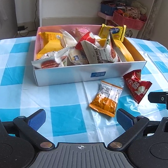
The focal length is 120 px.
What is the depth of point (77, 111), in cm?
20.8
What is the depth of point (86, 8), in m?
1.130
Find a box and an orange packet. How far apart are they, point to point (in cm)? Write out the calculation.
Box: pixel (65, 76), depth ≈ 22.9 cm
Orange packet: pixel (106, 99), depth ≈ 22.0 cm
Gap in the image plane ≈ 8.8 cm
Depth gap = 22.9 − 22.0 = 0.9 cm
Total distance = √(gap in the image plane² + depth gap²) = √(8.8² + 0.9²) = 8.8 cm
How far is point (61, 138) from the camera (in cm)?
17.1
